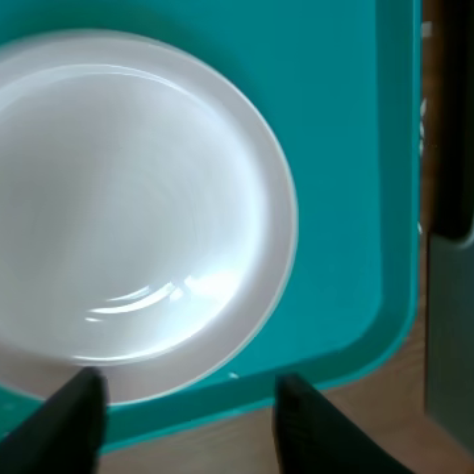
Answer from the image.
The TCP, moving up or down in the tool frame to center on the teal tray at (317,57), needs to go 6.0cm up.
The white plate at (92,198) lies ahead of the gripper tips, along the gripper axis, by 13.1cm.
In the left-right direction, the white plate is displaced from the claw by 4.9cm to the left.
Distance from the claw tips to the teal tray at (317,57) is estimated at 18.6cm.
